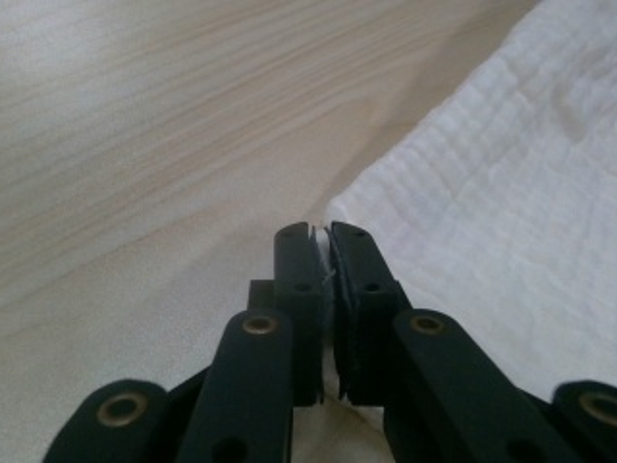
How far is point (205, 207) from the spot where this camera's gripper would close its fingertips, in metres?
0.036

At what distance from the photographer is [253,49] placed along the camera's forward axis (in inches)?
6.33

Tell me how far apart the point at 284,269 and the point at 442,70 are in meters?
0.141

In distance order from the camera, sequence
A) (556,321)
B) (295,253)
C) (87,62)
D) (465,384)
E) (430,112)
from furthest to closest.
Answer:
(430,112)
(87,62)
(556,321)
(295,253)
(465,384)

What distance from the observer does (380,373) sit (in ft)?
0.253

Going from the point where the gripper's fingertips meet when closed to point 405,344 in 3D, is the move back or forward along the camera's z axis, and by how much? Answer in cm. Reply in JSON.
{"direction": "back", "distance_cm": 4.8}

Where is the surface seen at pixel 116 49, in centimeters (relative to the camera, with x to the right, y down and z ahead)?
(-6.8, -6.5, 14.4)

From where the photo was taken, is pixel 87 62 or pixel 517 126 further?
pixel 517 126

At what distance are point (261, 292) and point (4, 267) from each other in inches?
2.70

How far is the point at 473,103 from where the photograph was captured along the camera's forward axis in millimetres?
165

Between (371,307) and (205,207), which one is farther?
(205,207)

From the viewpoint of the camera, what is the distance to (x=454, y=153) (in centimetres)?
14.3

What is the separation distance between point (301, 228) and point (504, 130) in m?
0.108

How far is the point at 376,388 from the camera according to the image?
0.078 metres

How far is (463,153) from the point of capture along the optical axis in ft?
0.477

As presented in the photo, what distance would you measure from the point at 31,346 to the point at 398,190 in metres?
0.103

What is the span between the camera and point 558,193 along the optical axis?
0.151 metres

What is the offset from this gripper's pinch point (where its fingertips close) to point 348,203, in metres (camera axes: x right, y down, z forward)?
(0.009, -0.015, 0.001)

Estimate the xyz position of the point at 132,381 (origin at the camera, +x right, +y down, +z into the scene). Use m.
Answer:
(-0.026, 0.022, 0.059)

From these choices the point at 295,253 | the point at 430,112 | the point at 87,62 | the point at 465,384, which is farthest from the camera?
the point at 430,112

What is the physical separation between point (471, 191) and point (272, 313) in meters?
0.090

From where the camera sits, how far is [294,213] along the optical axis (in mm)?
128

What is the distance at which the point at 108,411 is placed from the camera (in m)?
0.054

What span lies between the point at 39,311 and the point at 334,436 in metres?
0.076

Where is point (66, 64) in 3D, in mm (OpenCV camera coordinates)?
(-82, -56, 135)

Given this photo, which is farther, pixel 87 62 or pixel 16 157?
pixel 87 62

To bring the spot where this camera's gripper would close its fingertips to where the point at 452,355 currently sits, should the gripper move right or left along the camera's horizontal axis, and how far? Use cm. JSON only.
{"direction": "right", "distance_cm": 1.9}
